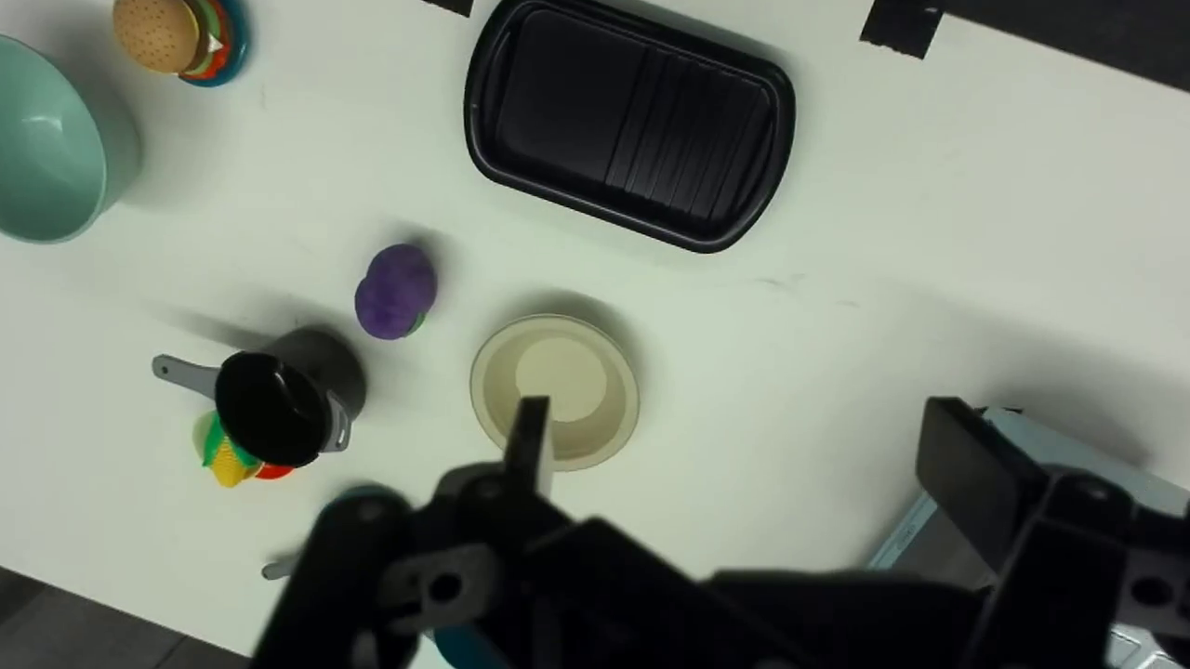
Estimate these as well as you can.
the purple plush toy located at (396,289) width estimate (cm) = 6
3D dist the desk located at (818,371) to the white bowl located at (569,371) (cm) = 23
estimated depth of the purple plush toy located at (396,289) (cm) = 57
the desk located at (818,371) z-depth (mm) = 612
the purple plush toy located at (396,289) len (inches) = 3
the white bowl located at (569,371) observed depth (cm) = 64
